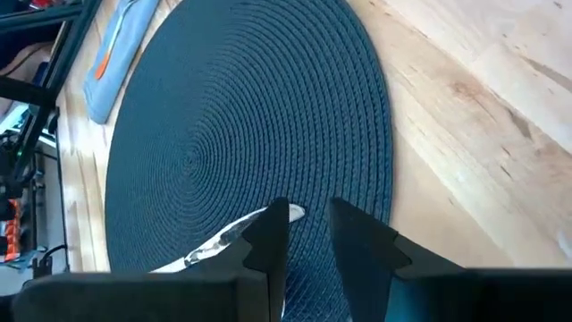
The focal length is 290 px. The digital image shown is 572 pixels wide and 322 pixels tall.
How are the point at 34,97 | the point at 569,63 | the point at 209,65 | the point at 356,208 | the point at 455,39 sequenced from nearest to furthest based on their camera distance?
the point at 356,208
the point at 569,63
the point at 455,39
the point at 209,65
the point at 34,97

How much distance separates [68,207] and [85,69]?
243 millimetres

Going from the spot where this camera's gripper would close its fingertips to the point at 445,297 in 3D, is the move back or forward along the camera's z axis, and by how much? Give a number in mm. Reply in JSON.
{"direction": "back", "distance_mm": 66}

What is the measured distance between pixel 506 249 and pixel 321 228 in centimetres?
9.1

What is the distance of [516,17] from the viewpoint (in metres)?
0.13

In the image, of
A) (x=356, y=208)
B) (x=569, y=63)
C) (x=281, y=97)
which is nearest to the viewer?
(x=356, y=208)

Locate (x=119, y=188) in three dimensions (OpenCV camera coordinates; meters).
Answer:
(-0.207, 0.032, 0.362)

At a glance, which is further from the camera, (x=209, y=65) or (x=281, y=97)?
(x=209, y=65)

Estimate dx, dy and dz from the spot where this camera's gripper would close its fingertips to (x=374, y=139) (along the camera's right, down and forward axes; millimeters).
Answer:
(40, -32, 53)

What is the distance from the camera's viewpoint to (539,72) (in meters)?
0.12

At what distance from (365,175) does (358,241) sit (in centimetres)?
9.4

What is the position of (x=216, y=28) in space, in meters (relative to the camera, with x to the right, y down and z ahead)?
(-0.064, -0.127, 0.273)

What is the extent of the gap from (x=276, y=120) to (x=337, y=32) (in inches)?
2.80

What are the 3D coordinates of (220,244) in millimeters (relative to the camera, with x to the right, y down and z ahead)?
(-49, 63, 222)

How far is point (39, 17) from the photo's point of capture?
499 millimetres

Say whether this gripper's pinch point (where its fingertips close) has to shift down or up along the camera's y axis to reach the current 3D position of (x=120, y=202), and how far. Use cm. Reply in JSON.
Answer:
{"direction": "down", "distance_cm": 3.1}

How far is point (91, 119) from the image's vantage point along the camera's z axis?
1.410 ft

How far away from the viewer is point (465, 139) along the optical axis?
0.14 m

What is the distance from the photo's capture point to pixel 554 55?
120 mm

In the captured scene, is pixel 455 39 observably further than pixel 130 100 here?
No

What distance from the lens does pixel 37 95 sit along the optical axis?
0.58 m

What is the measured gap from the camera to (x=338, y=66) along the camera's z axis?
0.19 metres

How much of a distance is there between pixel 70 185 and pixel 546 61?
610 mm

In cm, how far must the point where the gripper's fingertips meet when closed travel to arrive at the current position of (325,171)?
7.5

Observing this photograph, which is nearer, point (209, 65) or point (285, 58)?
point (285, 58)

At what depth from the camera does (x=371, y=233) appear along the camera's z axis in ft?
0.24

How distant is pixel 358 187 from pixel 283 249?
0.320ft
